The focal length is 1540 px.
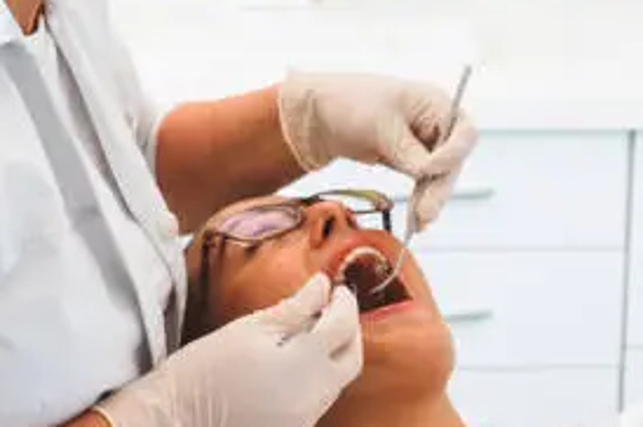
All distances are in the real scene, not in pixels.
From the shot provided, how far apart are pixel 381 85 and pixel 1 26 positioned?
1.93 feet

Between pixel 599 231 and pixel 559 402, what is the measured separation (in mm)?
260

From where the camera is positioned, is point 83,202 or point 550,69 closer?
point 83,202

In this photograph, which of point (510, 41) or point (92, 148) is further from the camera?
point (510, 41)

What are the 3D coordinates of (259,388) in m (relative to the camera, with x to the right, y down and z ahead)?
(-0.05, 0.14, 1.24)

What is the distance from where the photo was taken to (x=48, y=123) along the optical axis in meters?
1.20

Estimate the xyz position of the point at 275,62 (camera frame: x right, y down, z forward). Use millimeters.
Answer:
(-68, -224, 2273)

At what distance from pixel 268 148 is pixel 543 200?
634 millimetres

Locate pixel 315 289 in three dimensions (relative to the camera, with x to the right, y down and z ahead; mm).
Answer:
(-5, 66, 1335)

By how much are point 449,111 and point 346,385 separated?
360 millimetres

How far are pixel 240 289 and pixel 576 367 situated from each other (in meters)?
0.87

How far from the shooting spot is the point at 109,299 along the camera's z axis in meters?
1.20

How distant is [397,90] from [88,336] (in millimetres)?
582

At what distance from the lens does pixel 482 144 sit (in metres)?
2.10

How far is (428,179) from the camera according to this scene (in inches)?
60.3

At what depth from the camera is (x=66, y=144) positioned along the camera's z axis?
1.21m

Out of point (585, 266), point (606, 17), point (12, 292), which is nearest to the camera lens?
point (12, 292)

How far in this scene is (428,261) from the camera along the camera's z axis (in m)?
2.16

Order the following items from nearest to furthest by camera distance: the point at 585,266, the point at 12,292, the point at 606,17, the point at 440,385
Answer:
the point at 12,292, the point at 440,385, the point at 585,266, the point at 606,17

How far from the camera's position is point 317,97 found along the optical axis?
1.62 meters

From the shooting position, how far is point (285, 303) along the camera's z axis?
1307mm

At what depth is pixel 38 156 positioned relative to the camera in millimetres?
1146
